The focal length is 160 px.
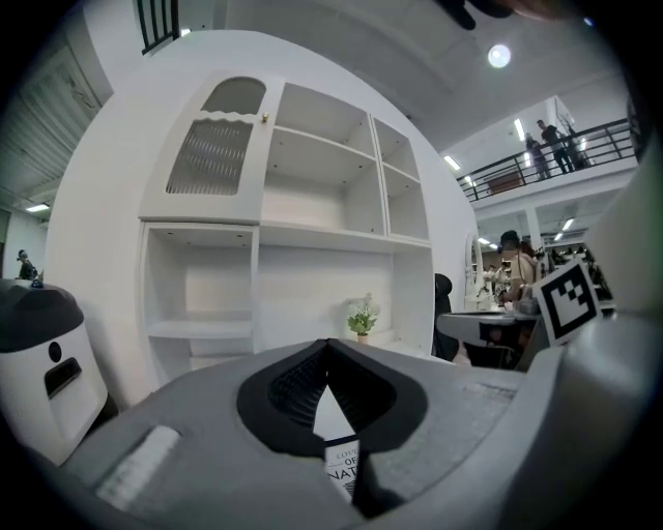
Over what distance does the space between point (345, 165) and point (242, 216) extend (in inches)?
18.40

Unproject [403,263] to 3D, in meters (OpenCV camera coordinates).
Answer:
(0.391, -0.001, 0.779)

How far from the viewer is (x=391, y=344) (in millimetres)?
745

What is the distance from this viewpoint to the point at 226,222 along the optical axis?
309 millimetres

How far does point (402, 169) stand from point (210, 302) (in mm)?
1100

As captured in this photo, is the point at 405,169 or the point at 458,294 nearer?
the point at 405,169

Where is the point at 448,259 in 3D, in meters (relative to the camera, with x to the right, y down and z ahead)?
(1.025, -0.038, 1.164)

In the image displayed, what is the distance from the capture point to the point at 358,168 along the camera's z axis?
23.14 inches

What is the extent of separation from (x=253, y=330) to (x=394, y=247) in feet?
2.018

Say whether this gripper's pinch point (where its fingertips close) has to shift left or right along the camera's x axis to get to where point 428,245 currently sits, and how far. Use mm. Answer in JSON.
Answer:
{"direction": "right", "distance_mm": 431}

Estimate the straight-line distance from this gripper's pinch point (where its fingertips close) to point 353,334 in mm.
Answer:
681

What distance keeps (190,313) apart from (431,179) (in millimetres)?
1877

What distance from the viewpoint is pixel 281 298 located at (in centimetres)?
59.4

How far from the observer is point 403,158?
28.79 inches

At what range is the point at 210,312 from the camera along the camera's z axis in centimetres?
46.9

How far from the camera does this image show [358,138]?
2.069 ft

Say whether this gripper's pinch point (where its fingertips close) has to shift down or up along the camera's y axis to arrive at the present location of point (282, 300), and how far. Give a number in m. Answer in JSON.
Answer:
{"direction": "down", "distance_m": 0.093}

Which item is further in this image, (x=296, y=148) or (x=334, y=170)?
(x=334, y=170)

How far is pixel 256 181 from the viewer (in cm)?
33.4

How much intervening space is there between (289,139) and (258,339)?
23.38 inches

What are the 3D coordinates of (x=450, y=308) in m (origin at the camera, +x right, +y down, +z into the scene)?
(0.917, 0.345, 0.994)

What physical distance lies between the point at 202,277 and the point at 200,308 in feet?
0.374

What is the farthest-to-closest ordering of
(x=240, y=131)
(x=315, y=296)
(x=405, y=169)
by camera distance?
(x=405, y=169)
(x=315, y=296)
(x=240, y=131)

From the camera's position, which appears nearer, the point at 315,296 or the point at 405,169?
the point at 315,296

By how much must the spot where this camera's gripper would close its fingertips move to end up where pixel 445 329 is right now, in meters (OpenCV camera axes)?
(0.140, 0.031, 0.054)

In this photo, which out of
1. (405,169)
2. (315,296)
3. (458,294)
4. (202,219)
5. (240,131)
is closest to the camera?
(202,219)

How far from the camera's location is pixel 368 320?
0.564 metres
